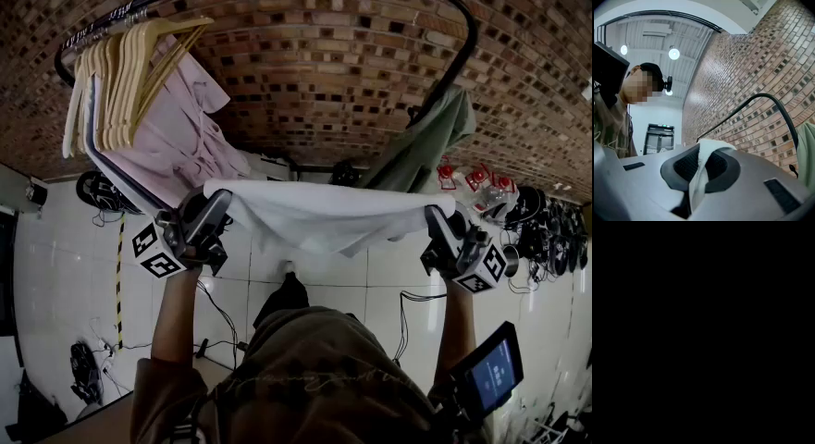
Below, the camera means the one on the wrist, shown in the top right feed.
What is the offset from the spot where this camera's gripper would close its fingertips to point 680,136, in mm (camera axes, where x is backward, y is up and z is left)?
(-4166, -1775, 1687)

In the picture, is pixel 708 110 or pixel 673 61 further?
pixel 673 61

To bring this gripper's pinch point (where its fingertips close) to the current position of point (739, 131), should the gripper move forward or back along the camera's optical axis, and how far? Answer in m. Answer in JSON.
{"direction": "forward", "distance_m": 0.564}

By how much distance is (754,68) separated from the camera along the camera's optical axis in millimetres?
564

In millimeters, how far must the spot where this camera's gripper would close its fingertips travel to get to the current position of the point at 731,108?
826

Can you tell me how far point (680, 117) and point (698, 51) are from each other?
4.747 m

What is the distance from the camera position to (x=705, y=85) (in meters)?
1.738

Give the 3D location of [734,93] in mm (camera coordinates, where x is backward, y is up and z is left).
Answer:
(-820, 223, -401)

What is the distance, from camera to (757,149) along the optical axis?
44.2cm

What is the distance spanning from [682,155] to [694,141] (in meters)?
1.977

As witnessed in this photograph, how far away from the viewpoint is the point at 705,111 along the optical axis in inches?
59.54

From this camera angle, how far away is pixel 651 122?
12.799ft

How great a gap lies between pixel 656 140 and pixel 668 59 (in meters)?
5.363

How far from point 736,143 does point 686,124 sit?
9.532 ft

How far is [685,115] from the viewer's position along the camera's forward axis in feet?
12.292

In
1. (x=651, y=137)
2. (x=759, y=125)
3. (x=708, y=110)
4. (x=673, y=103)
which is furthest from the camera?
(x=673, y=103)

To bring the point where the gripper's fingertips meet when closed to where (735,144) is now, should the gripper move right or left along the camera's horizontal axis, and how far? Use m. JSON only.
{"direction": "right", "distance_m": 0.375}

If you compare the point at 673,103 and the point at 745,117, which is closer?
the point at 745,117

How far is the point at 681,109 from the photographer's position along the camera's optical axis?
18.122 ft

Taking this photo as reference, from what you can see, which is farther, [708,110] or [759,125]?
[708,110]

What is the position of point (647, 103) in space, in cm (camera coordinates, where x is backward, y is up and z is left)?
(-441.9, 63.5, 485.1)

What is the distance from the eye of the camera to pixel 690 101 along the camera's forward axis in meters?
3.068

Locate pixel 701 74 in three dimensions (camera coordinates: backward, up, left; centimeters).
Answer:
(-228.5, 134.6, 11.4)

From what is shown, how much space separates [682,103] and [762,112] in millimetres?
6032

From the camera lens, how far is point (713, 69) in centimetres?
146.3

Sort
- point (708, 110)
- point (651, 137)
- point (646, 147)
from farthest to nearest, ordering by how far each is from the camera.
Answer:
point (651, 137)
point (646, 147)
point (708, 110)

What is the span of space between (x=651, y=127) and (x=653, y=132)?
15.57 inches
